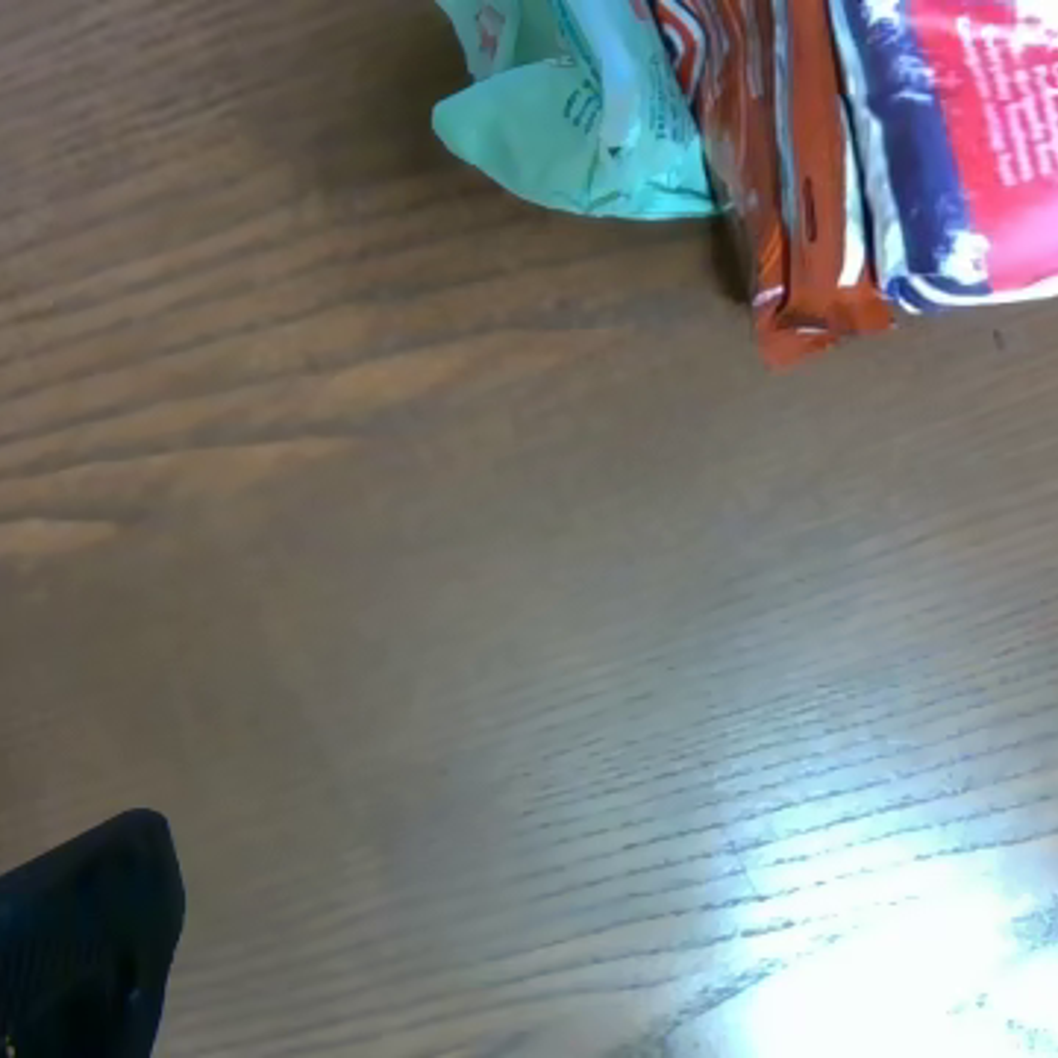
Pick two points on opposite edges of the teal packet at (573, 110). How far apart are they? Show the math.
Real size: about 6.4 cm
Endpoints: (436, 110), (689, 110)
Apparent size = 689 - 436 = 253 px
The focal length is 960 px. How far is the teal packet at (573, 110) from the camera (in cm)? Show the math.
Depth = focal length * real size / apparent size = 960 * 6.4 / 253 = 24.3 cm
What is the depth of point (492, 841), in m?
0.28
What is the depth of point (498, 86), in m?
0.22
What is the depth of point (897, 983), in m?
0.28
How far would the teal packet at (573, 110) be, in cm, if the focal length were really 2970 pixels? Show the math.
Depth = focal length * real size / apparent size = 2970 * 6.4 / 253 = 75.1 cm
